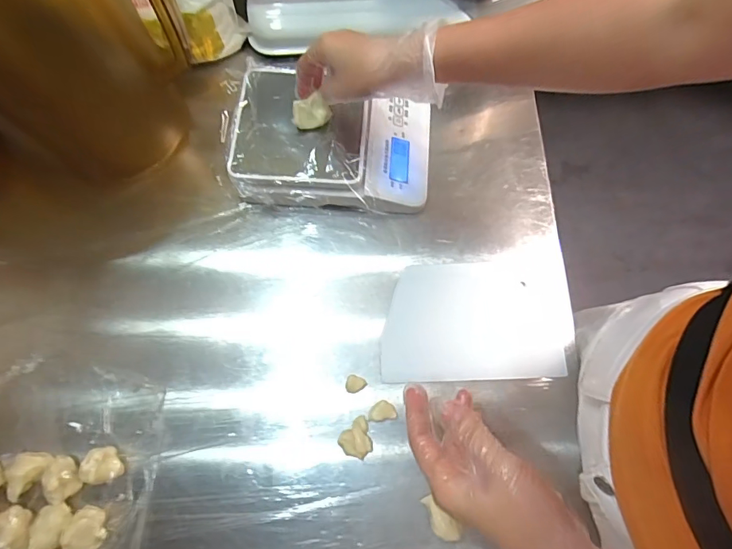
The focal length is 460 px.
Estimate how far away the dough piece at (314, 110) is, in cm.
50.7
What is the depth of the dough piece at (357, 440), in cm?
44.6
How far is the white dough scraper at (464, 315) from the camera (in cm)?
49.1
